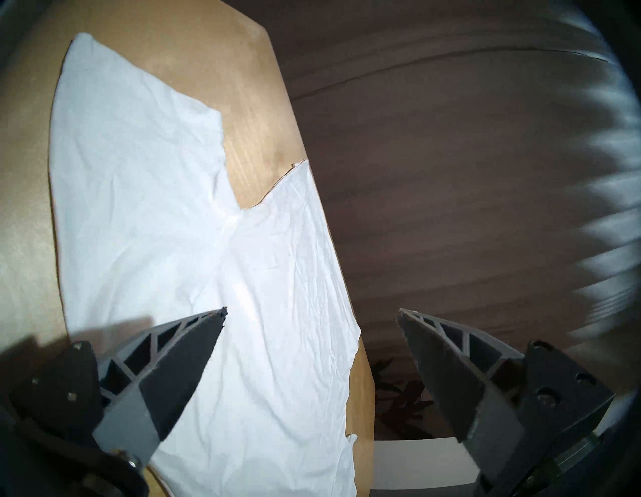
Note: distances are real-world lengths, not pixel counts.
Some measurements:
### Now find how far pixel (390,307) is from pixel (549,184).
Roughly 98.9 cm

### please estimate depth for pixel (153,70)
Roughly 16.6 cm

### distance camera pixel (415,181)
Roughly 102.3 cm

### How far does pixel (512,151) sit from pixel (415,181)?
Roughly 42.5 cm

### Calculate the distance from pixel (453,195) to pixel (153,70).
Roughly 112.6 cm

